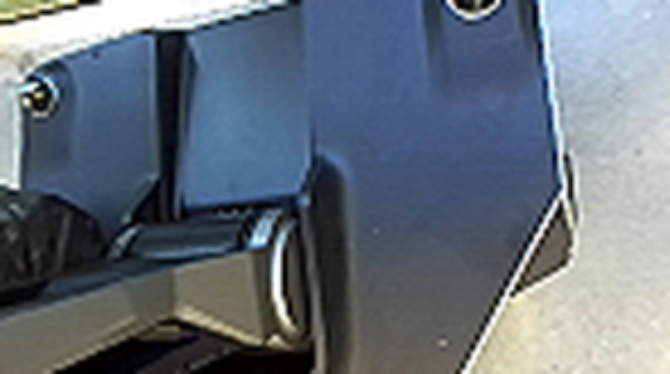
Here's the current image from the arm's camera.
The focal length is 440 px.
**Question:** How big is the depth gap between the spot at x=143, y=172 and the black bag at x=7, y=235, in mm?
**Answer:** 232 mm

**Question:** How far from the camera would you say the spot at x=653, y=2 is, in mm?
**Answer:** 602 mm

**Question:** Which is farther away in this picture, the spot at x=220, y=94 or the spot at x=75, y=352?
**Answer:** The spot at x=220, y=94

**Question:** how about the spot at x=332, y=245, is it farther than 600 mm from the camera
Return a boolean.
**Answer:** False

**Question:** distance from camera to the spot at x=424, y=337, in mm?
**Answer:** 394 mm

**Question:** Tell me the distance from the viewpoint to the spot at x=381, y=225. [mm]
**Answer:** 418 mm

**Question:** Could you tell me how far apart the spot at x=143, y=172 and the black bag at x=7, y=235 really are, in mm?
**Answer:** 238 mm

